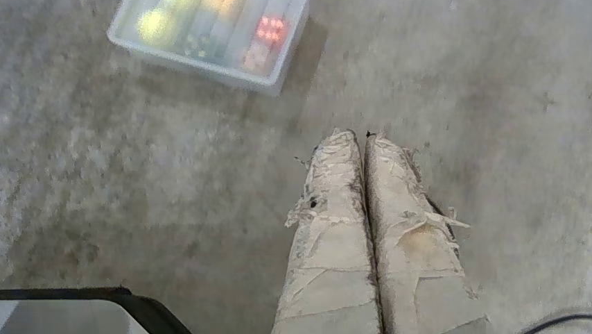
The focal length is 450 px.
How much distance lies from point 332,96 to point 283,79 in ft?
0.270

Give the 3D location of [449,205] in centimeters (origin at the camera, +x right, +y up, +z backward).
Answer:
(22.2, -5.6, -63.1)

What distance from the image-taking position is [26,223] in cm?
70.5

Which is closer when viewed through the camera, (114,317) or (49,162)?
(114,317)

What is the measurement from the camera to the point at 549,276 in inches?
23.25

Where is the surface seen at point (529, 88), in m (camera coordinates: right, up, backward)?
(0.356, 0.119, -0.659)

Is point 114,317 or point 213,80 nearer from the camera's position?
point 114,317

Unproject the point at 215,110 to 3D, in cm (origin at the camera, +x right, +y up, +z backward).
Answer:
(-12.6, 8.9, -71.3)

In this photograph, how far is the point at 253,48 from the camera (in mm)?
672

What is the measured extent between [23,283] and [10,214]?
0.111 meters

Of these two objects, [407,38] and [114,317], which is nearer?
[114,317]

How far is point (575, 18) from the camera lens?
0.678 m

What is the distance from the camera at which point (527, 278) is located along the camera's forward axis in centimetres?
59.3

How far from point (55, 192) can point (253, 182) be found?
1.021ft

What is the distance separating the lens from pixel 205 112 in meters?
0.714

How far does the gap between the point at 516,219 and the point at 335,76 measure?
0.344 m

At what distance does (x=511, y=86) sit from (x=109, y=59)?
64.4 centimetres

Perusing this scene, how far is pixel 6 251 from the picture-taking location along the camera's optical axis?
2.289ft

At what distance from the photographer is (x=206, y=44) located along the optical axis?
687mm

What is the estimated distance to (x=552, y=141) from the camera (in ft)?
2.084

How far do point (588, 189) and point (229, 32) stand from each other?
57.4cm
